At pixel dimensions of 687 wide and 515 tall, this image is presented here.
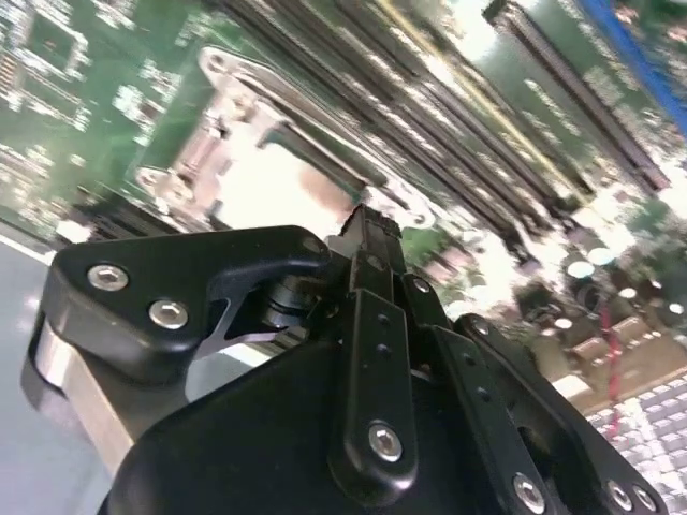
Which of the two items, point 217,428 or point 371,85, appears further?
point 371,85

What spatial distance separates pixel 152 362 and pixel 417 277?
8.7cm

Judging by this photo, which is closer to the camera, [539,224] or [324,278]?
[324,278]

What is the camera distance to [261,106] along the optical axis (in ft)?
0.478

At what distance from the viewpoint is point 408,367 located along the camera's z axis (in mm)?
84

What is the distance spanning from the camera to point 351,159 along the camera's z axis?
0.518ft

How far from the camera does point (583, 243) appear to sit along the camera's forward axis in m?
0.179

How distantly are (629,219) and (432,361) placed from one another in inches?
5.02

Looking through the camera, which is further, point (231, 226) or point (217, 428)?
point (231, 226)

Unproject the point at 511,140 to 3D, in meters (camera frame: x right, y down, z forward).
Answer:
(0.061, -0.041, 0.151)

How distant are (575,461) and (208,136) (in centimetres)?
14.4

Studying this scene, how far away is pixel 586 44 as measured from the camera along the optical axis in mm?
132

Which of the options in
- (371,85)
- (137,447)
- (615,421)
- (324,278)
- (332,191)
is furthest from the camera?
(615,421)

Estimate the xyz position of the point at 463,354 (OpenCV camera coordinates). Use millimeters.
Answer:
(27, 23, 96)

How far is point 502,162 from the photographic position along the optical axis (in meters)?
0.156

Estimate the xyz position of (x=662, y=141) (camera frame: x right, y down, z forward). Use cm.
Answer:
(11.5, -4.1, 15.1)

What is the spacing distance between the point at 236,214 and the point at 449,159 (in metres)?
0.085

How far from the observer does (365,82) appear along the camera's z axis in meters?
0.141

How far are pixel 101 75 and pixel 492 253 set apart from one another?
0.166 metres

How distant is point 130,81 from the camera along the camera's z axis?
146 millimetres

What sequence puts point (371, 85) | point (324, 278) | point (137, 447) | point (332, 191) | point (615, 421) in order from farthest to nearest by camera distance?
point (615, 421), point (332, 191), point (371, 85), point (324, 278), point (137, 447)

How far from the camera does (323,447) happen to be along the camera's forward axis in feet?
0.219

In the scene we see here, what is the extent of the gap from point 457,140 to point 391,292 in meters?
0.069
